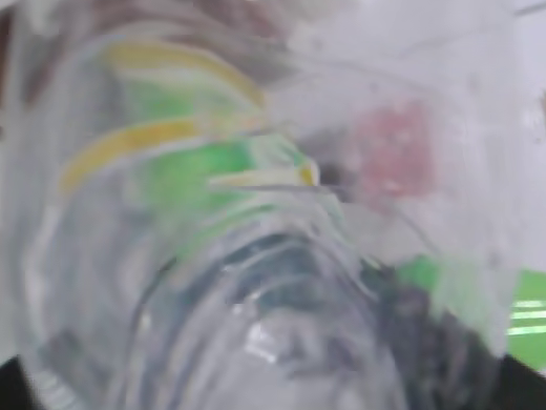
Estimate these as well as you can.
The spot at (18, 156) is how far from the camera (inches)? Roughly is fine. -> Looking through the camera, the spot at (18, 156) is about 9 inches away.
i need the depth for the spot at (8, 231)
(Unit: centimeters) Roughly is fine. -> The spot at (8, 231) has a depth from the camera of 21 centimeters.
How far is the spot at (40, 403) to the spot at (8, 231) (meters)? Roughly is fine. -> Going straight from the spot at (40, 403) to the spot at (8, 231) covers 0.16 meters.
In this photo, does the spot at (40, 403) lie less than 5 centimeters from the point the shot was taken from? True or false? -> False
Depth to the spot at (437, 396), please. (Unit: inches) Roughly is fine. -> In this image, the depth of the spot at (437, 396) is roughly 3 inches.
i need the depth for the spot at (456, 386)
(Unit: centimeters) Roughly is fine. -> Seen from the camera, the spot at (456, 386) lies at a depth of 8 centimeters.
